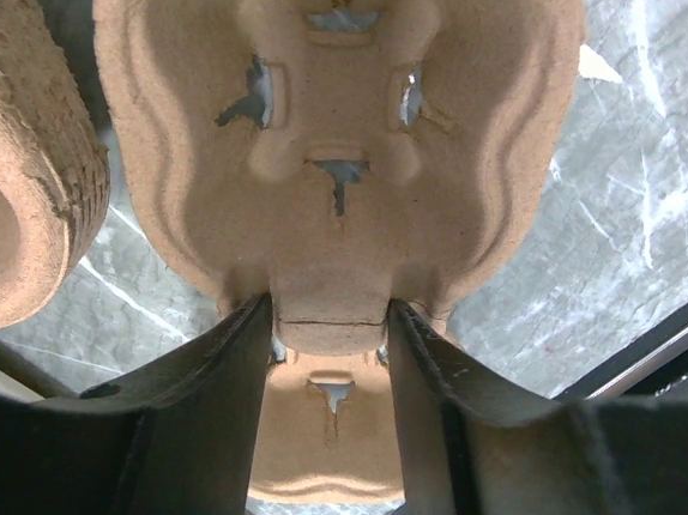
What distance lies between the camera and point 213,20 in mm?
113

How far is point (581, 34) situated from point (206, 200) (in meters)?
0.100

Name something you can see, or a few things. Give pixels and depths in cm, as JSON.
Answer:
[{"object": "pulp carrier", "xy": [325, 116], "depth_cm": 14.7}]

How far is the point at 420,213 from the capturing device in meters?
0.143

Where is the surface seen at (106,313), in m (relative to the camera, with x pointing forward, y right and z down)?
(0.196, -0.099, 0.023)

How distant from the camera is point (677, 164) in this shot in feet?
0.529

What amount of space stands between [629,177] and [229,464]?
15.9 centimetres

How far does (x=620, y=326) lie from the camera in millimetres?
207

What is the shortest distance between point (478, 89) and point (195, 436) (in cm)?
9.7

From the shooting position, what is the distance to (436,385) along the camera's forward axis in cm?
8.0

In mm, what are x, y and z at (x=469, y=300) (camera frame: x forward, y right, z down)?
(196, 52, 18)

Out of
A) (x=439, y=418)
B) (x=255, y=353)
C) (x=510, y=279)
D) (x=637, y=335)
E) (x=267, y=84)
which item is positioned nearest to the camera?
(x=439, y=418)

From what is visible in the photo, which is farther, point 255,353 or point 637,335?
point 637,335

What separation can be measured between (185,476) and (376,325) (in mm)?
84

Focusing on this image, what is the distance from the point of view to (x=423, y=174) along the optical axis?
14.4cm

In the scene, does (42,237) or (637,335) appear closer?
(42,237)

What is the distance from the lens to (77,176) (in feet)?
0.326

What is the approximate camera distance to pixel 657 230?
177mm
